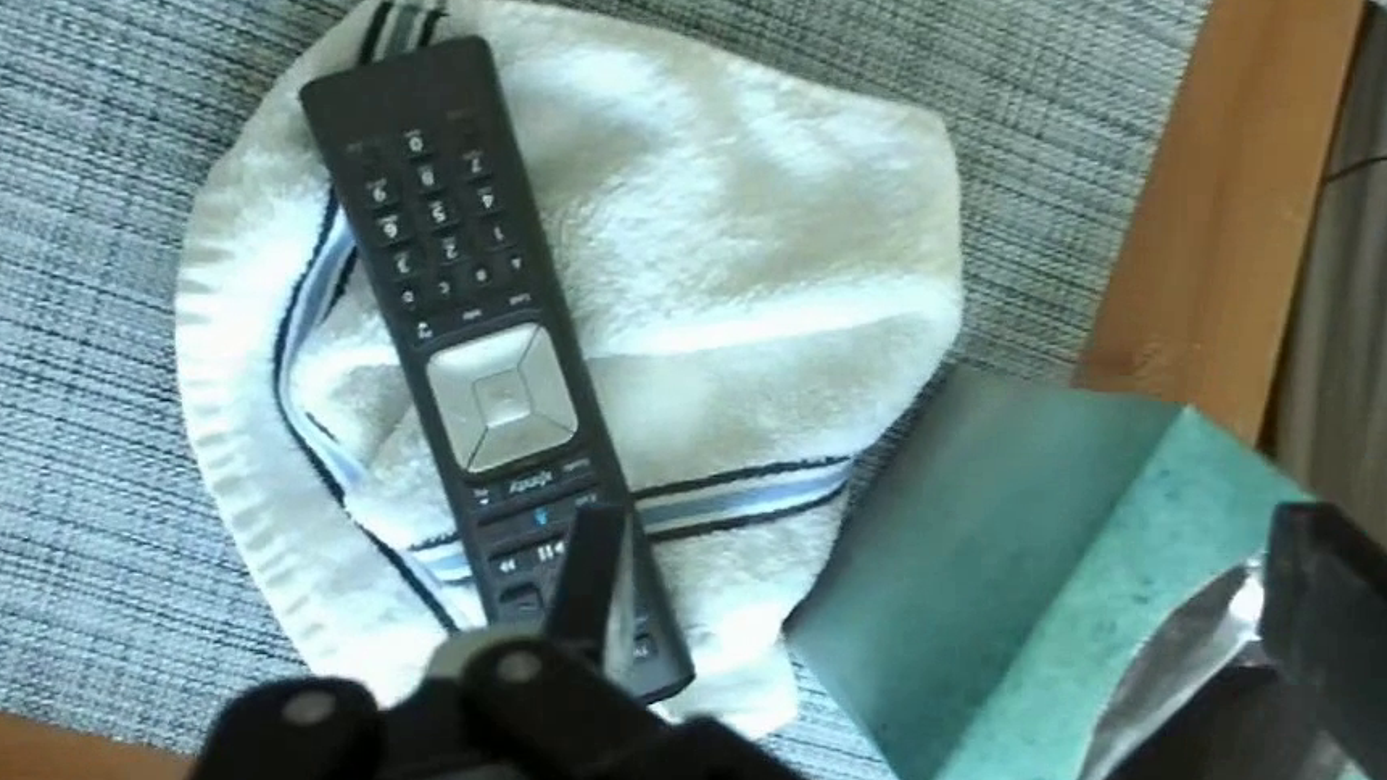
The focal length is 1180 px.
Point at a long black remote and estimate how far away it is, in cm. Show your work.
Position in the image: (411, 112)
Endpoints: (401, 359), (564, 308)
Apparent span = √((564 − 401)² + (359 − 308)²) = 171 px
Real span ≈ 4.5 cm
Depth = focal length × real span / apparent span = 1180 × 4.5 / 171 = 31.1 cm
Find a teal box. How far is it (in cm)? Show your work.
Position in the image: (1064, 503)
Endpoints: (884, 754), (1153, 402)
Apparent span = √((1153 − 884)² + (754 − 402)²) = 443 px
Real span ≈ 10.5 cm
Depth = focal length × real span / apparent span = 1180 × 10.5 / 443 = 28.0 cm
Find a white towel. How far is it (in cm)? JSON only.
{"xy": [748, 192], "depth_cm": 33.3}
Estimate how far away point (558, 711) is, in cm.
10.7
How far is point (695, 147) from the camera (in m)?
0.328
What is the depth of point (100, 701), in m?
0.345
